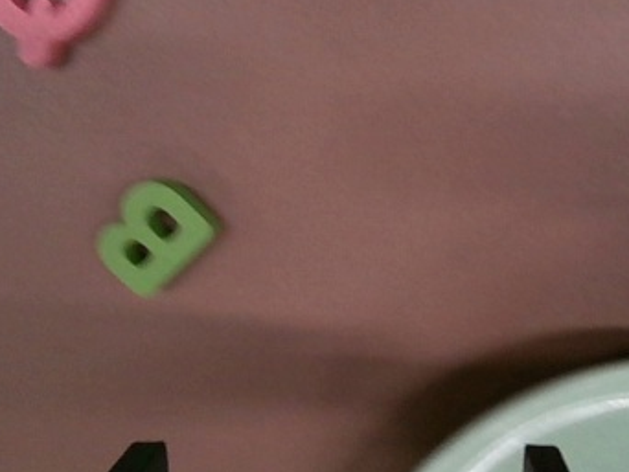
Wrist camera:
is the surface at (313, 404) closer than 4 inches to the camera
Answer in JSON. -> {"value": false}
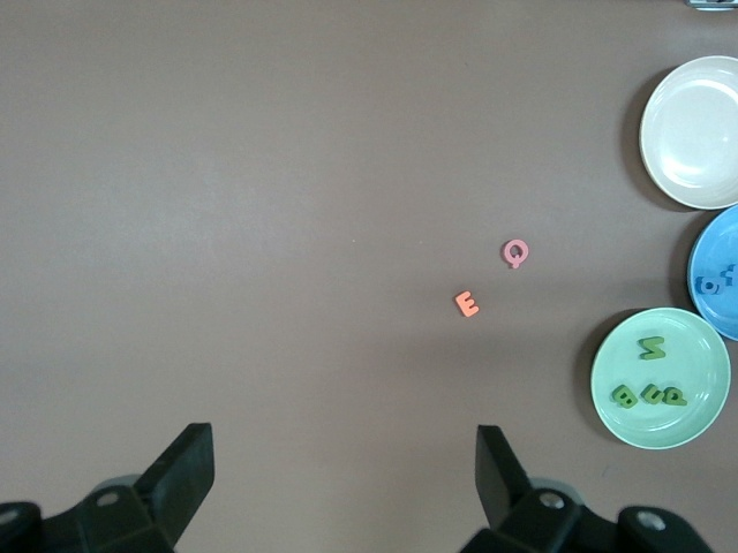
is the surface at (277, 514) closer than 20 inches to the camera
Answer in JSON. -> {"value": false}
